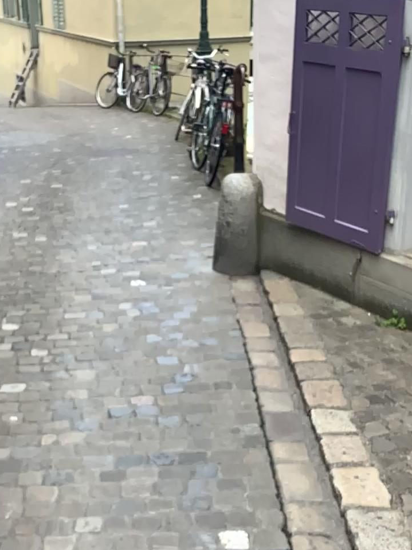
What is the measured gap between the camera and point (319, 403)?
351 centimetres

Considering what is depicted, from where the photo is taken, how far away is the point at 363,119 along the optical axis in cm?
433

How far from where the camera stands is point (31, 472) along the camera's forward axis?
10.0 feet

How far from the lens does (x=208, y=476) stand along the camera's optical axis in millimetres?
3032

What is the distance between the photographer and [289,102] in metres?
4.72

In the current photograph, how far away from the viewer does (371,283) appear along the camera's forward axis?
4.47 m

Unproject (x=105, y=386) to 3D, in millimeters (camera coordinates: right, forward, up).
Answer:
(-416, 3774, -458)

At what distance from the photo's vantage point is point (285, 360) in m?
3.96

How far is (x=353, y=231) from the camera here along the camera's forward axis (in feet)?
14.8

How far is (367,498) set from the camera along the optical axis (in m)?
2.82
